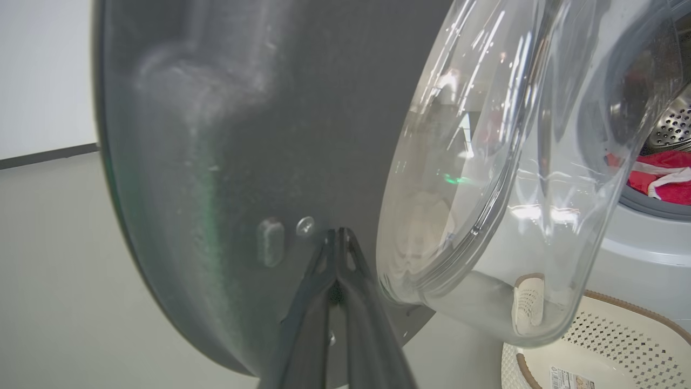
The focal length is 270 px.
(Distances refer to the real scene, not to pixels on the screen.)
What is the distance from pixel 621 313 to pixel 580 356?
11.3 cm

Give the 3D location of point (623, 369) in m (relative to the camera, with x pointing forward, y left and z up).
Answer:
(0.440, -0.498, -0.322)

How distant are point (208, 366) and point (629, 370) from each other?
753mm

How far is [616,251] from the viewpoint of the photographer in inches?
16.20

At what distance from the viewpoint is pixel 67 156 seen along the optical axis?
1.091 meters

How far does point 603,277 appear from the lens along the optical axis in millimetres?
443

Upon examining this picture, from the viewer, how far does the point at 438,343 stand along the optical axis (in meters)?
0.503

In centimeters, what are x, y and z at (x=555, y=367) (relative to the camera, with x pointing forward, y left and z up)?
(46.0, -37.8, -31.9)

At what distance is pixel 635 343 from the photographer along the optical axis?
0.430 metres

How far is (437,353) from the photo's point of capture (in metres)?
0.489

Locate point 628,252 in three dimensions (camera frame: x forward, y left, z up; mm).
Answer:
(405, -455, -100)

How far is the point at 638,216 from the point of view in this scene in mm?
385

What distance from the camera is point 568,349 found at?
1.576 feet

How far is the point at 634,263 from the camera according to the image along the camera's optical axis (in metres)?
0.406
